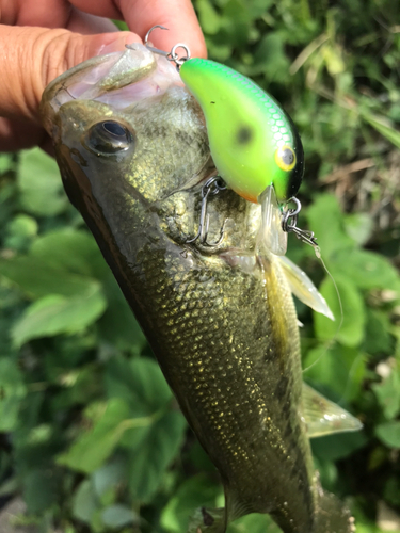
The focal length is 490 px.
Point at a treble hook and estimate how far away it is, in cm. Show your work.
Position in the image: (205, 217)
Edge pixels: (204, 244), (213, 176)
Apparent span = √((213 - 204)² + (244 - 176)²) = 69 px
Real span ≈ 2.1 cm
Distance from the camera = focal length × real span / apparent span = 490 × 2.1 / 69 = 14.9 cm
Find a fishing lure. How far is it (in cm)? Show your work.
Position in the image: (243, 128)
Edge pixels: (158, 26), (292, 196)
Apparent span = √((292 - 158)² + (196 - 26)²) = 216 px
Real span ≈ 6.0 cm
Distance from the camera = focal length × real span / apparent span = 490 × 6.0 / 216 = 13.6 cm
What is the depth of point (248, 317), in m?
0.157
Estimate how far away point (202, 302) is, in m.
0.150
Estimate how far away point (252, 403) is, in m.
0.164
